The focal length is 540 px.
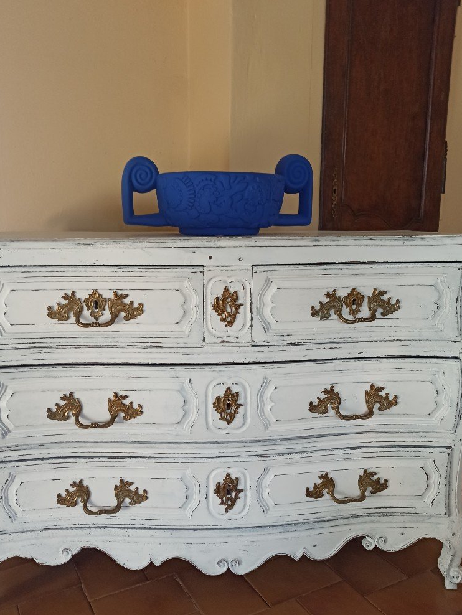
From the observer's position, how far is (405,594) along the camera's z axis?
1433 mm

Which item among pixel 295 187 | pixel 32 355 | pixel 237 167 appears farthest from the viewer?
pixel 237 167

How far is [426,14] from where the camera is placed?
1.94 metres

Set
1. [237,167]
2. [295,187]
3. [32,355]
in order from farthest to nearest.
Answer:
[237,167] → [295,187] → [32,355]

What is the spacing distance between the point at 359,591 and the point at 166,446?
679mm

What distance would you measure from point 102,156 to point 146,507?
1153 mm

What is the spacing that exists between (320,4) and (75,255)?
124 cm

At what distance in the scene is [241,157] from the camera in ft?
5.73

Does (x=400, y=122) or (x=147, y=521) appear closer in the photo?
(x=147, y=521)

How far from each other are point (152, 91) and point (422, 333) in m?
1.22

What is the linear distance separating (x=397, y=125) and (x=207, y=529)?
59.8 inches

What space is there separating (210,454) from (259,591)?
45cm

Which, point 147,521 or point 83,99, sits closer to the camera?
point 147,521

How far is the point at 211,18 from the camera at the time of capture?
5.72ft

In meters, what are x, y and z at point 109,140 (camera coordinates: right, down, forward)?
(-0.41, -0.57, 1.83)

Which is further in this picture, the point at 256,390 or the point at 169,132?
the point at 169,132

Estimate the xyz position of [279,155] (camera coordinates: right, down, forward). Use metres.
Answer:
(0.16, -0.50, 1.81)

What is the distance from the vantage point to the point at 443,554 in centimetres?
144

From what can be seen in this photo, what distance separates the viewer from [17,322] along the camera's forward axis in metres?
1.19

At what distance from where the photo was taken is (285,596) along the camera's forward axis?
4.64 feet

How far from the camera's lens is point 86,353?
4.02ft

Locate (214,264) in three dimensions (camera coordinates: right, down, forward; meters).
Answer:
(-0.04, -0.09, 1.20)

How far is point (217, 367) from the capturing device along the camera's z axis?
4.09 ft
